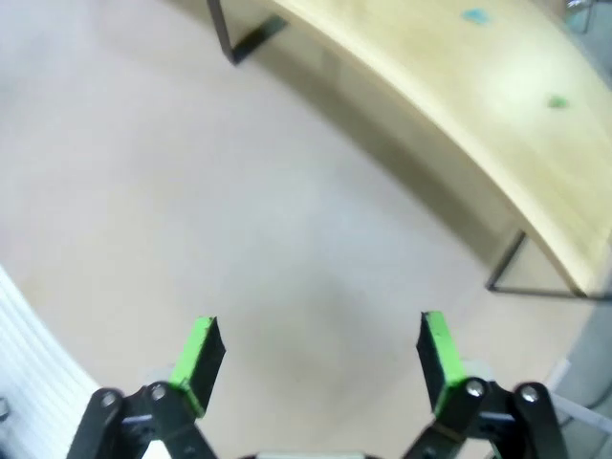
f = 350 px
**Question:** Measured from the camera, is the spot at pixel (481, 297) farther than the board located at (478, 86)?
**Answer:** yep

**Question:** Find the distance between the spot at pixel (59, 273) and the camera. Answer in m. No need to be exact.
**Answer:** 0.34

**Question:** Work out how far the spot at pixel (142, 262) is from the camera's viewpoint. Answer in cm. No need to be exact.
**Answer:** 35

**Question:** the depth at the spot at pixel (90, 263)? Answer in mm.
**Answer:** 347

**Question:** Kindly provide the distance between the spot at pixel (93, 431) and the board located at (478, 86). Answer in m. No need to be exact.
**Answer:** 0.28

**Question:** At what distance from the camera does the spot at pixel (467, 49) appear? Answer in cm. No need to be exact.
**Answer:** 21

